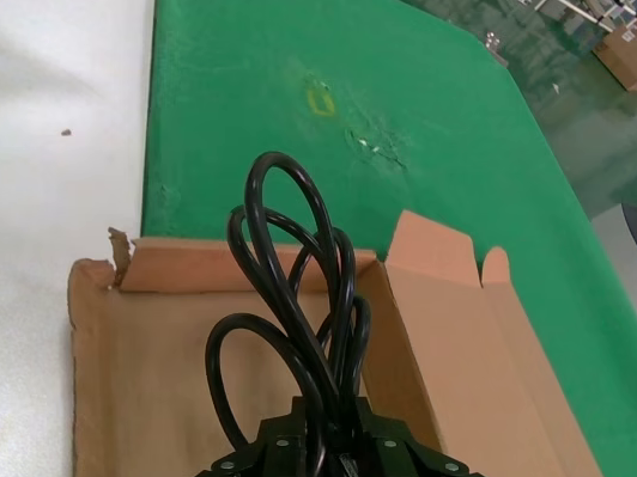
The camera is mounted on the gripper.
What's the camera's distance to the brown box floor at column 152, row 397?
The camera is 0.26 m from the brown box floor at column 152, row 397.
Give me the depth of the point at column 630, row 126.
Estimated at 3.67 m.
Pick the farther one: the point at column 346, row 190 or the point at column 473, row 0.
The point at column 473, row 0 lies farther out.
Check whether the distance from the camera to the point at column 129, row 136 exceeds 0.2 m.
Yes.
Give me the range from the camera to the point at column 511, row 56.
Roughly 3.31 m from the viewpoint.
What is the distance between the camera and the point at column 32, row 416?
Its depth is about 0.24 m.
